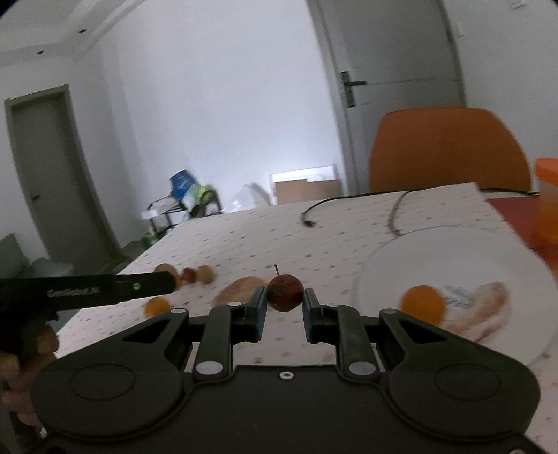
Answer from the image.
how far between the surface at x=250, y=293 and the surface at x=357, y=190
(in cm) Tell me briefly. -> roughly 157 cm
Depth reading at the surface at x=357, y=190 in cm? Tell me briefly. -> About 174 cm from the camera.
Roughly how far is the surface at x=221, y=71 from the surface at x=412, y=121 in the actual scene in cm? Tell me briefly. -> Just about 152 cm.
camera distance: the surface at x=250, y=293 less than the surface at x=369, y=266? Return a boolean. -> False
Distance of the surface at x=100, y=144 relative to the surface at x=388, y=73 in cm? Tell me briefly. -> Approximately 264 cm.
Distance of the surface at x=388, y=73 from the lens in cm? Tell me briefly. -> Around 133 cm.
what is distance of the surface at x=100, y=144 to the camera
(in cm) Answer in a sentence. -> It's 206 cm away.
What's the distance to the surface at x=412, y=121 from the camera position in cm? Answer in a sentence. -> That's 62 cm.
